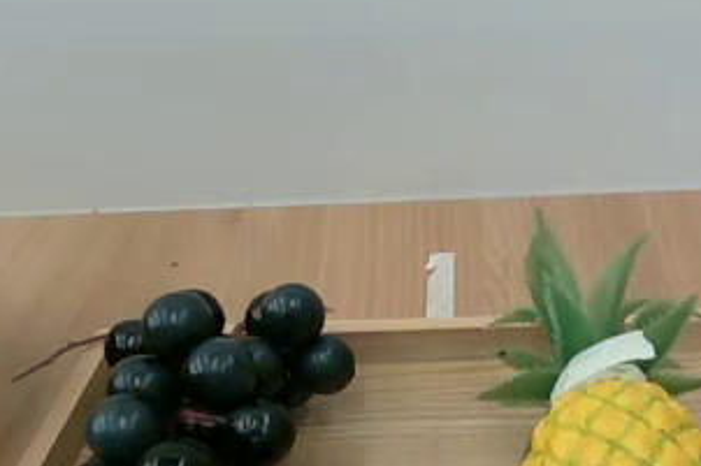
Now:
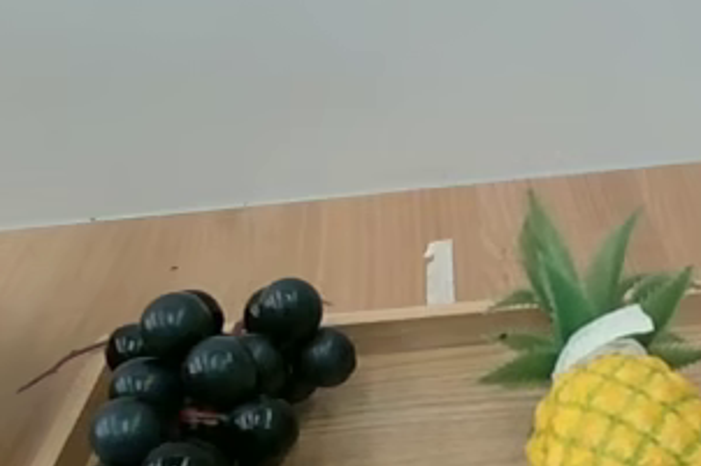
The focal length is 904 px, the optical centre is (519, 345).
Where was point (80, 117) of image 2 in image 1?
[89, 108]
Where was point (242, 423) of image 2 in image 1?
[239, 426]
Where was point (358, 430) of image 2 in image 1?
[353, 438]
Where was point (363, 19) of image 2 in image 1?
[378, 29]
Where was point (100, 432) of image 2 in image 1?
[97, 428]
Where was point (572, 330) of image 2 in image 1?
[573, 352]
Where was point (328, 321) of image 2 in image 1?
[329, 327]
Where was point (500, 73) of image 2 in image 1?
[511, 90]
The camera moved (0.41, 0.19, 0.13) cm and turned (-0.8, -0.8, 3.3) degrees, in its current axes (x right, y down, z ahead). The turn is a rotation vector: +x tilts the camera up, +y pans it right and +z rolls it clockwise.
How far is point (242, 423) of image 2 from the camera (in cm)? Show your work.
In image 1: (239, 426)
Lens distortion: small
Corrected for the turn = (239, 426) rotated by (0.8, 0.8, -3.3) degrees = (258, 429)
Disparity in x = 258 - 242 = 16 px
Pixels from centre = 258 - 519 = -261 px
Depth = (focal length * move right - pixels from centre * move ahead) / disparity = (904 * 0.41 - (-261) * 0.13) / 16 = (370.64 - (-33.93)) / 16 = 404.57 / 16 = 25.3 cm
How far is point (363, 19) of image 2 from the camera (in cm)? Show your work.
In image 1: (378, 29)
Lens distortion: small
Corrected for the turn = (378, 29) rotated by (0.8, 0.8, -3.3) degrees = (372, 24)
Disparity in x = 372 - 363 = 9 px, too small to triangulate
Depth by eye ~ 43.1 cm
